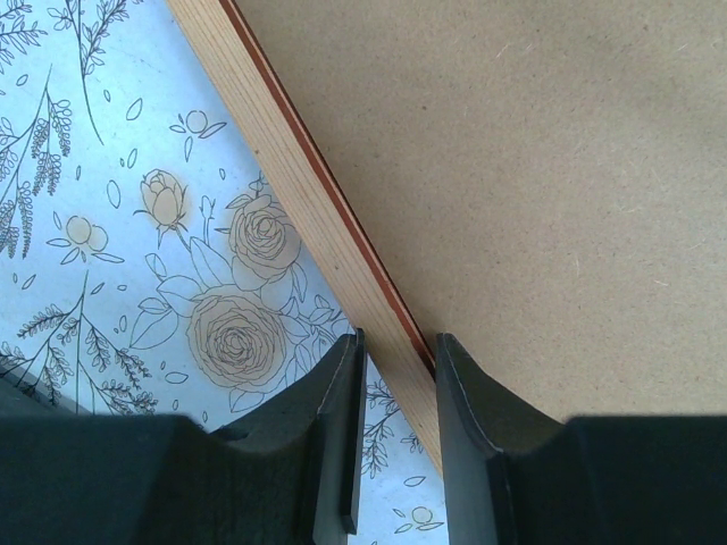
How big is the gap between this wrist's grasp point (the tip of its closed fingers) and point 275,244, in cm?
5.5

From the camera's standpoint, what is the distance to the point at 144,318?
0.190 meters

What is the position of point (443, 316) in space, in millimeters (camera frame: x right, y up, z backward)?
(25, -13, -149)

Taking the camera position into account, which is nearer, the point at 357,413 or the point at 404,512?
the point at 357,413

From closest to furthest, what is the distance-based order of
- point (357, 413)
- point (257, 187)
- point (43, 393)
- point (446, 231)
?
point (357, 413), point (446, 231), point (257, 187), point (43, 393)

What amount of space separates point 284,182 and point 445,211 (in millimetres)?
48

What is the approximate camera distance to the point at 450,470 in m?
0.101

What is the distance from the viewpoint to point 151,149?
0.175 m

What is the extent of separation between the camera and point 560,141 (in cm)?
12.9

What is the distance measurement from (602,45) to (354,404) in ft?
0.361

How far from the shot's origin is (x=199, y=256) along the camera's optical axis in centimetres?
17.8

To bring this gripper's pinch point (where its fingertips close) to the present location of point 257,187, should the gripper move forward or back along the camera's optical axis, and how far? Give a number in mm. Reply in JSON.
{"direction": "forward", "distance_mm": 19}

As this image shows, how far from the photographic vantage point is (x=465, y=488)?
75mm

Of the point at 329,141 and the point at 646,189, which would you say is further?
the point at 329,141

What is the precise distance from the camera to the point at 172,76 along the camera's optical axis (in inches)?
6.59

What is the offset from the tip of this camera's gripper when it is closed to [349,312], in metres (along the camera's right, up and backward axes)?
(-0.016, 0.008, 0.000)

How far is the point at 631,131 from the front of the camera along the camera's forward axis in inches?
4.86

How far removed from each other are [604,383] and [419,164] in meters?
0.085

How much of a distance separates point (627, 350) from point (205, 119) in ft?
0.498

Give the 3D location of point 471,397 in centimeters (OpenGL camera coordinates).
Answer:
(2.0, -2.4, -9.0)

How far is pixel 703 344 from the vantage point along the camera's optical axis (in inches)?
5.06

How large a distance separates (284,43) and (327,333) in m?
0.092

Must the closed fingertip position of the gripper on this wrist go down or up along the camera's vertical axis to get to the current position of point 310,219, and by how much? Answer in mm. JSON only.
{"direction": "up", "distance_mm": 36}

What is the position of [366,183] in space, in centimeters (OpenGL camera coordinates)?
(0.1, 2.7, -14.7)

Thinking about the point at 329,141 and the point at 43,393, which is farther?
the point at 43,393

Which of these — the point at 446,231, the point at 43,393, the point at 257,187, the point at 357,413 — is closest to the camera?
the point at 357,413
